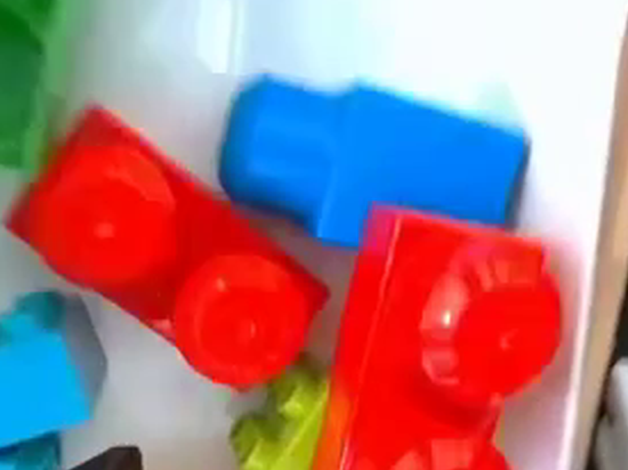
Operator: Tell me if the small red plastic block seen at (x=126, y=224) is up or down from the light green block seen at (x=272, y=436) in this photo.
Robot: up
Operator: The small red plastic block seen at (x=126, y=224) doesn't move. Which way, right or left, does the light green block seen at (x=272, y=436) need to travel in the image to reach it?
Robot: left
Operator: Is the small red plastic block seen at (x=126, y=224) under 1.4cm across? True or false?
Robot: False.
